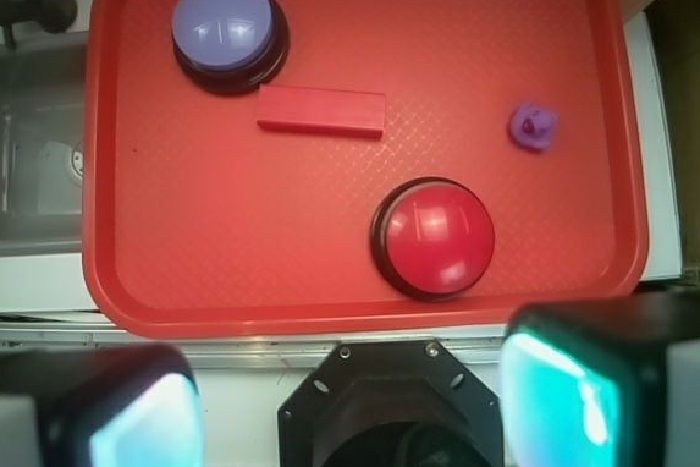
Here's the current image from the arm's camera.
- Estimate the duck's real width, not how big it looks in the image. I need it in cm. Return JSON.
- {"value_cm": 3.4}
